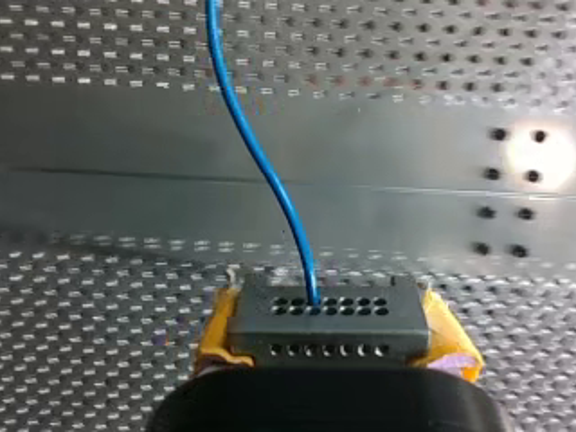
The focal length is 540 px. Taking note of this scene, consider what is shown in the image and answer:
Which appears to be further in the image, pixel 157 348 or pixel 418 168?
pixel 157 348

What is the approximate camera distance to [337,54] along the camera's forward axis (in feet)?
1.349

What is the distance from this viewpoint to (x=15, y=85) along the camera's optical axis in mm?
432

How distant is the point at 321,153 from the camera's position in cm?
42.3

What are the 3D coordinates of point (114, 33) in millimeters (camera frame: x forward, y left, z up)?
(419, 129, 136)

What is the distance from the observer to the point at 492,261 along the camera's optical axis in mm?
428

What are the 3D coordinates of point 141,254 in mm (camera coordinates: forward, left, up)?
(450, 119, -32)

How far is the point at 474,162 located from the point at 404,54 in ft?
0.323

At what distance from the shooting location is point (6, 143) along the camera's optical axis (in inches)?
17.37

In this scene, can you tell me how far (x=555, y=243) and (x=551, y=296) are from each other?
4.4 centimetres

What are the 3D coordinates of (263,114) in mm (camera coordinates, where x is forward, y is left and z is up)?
(421, 18, 78)

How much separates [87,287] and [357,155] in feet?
0.807

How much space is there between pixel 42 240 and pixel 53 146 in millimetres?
77

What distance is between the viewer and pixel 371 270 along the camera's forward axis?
0.438 metres

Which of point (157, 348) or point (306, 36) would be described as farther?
point (157, 348)

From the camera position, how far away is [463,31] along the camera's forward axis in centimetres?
39.8

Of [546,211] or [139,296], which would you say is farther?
[139,296]

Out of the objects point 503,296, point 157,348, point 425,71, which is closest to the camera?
point 425,71

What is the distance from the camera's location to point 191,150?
431 mm

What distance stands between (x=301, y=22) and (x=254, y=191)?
0.132 metres

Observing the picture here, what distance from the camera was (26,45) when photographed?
1.396ft

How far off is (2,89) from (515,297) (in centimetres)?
43.6

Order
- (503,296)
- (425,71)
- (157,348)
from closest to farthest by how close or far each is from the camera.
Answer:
1. (425,71)
2. (503,296)
3. (157,348)
